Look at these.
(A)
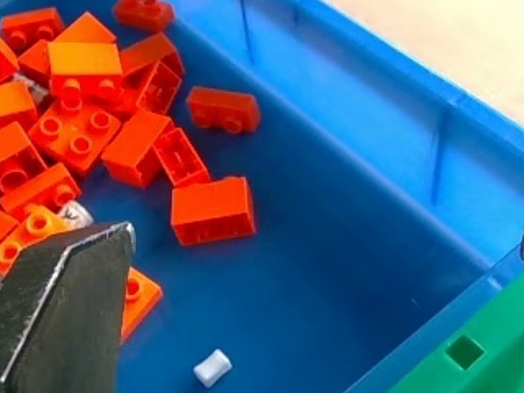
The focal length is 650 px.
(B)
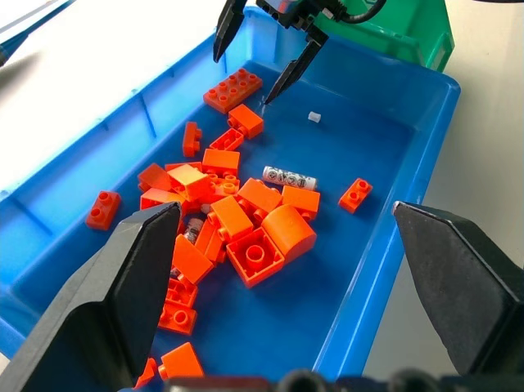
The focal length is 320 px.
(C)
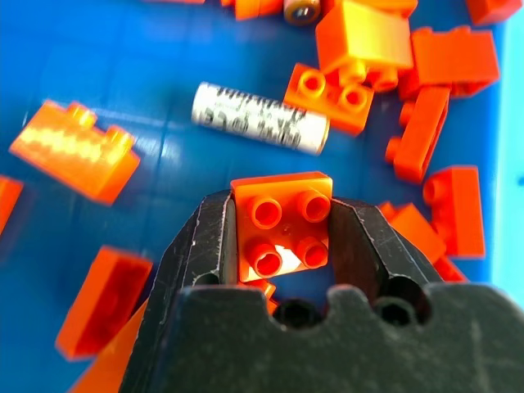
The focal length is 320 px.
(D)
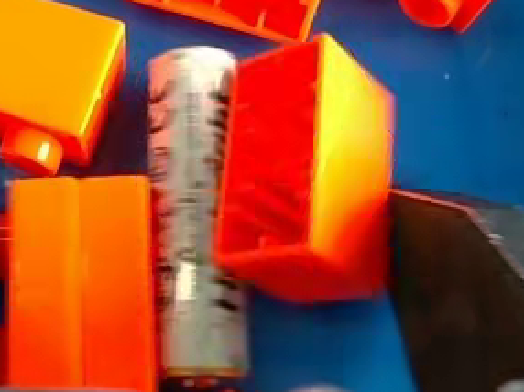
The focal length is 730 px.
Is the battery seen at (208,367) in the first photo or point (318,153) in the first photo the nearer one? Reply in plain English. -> Between the battery seen at (208,367) in the first photo and point (318,153) in the first photo, the one that comes first in depth is the battery seen at (208,367) in the first photo.
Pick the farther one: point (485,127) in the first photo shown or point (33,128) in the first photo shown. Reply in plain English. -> Of point (485,127) in the first photo shown and point (33,128) in the first photo shown, the one farther from the camera is point (33,128) in the first photo shown.
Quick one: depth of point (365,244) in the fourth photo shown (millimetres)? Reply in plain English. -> Point (365,244) in the fourth photo shown appears at a camera distance of 97 mm.
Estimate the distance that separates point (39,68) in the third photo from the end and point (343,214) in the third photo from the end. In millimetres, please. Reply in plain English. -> Point (39,68) in the third photo from the end and point (343,214) in the third photo from the end sit about 346 mm from each other.
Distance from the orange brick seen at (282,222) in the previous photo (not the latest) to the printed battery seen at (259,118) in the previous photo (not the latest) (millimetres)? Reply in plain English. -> The straight-line distance between the printed battery seen at (259,118) in the previous photo (not the latest) and the orange brick seen at (282,222) in the previous photo (not the latest) is 35 mm.
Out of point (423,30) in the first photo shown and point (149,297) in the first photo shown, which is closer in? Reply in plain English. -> Between point (423,30) in the first photo shown and point (149,297) in the first photo shown, the one more in the foreground is point (149,297) in the first photo shown.
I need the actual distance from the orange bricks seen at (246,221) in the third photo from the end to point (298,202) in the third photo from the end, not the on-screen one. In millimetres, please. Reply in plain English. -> The actual distance between the orange bricks seen at (246,221) in the third photo from the end and point (298,202) in the third photo from the end is close to 47 mm.
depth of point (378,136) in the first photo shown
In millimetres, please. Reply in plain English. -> The distance from the camera to point (378,136) in the first photo shown is 238 mm.
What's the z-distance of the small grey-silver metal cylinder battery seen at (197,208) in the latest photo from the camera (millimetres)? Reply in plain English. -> The small grey-silver metal cylinder battery seen at (197,208) in the latest photo is at a depth of 95 mm.
